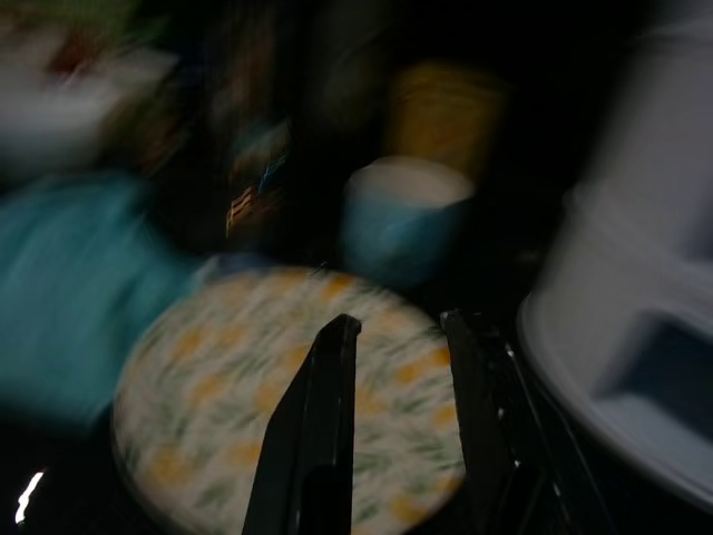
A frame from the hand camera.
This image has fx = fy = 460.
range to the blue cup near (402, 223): 36.0 cm
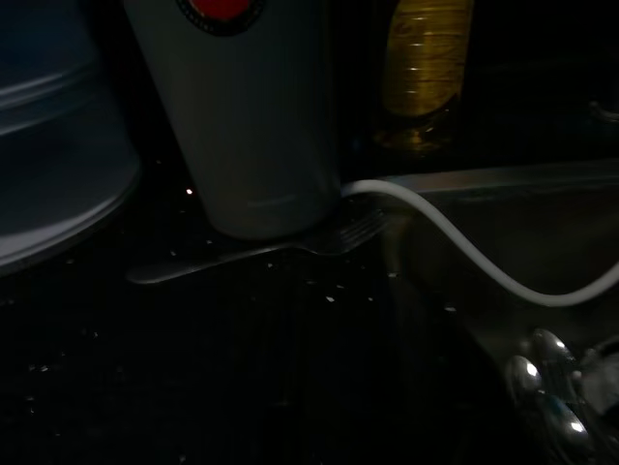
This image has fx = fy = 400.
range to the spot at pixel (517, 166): 36.1 cm
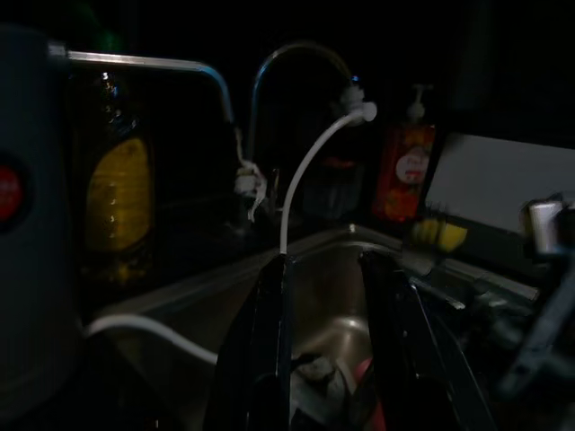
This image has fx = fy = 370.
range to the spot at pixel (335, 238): 67.7 cm
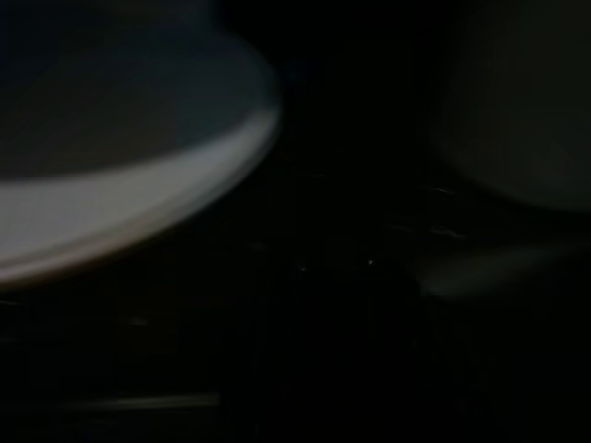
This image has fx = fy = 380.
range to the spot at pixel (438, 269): 12.2 cm
